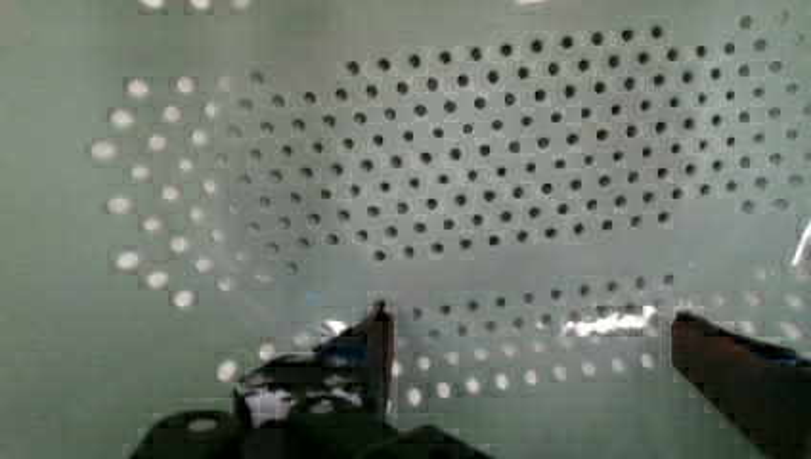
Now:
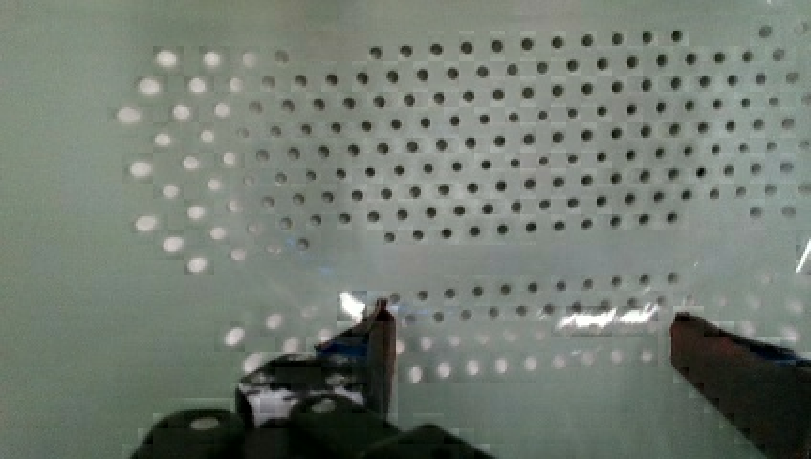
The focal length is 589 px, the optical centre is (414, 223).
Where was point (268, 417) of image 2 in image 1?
on the gripper
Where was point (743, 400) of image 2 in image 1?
on the gripper
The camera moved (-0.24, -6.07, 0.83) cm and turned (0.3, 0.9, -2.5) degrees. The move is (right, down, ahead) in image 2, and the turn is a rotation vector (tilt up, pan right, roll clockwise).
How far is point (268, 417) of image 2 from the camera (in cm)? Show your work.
Match in image 1: it moves with the camera, so can't triangulate
Estimated depth ≈ 10.6 cm
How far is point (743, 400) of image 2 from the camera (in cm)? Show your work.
Match in image 1: it moves with the camera, so can't triangulate
Estimated depth ≈ 13.7 cm
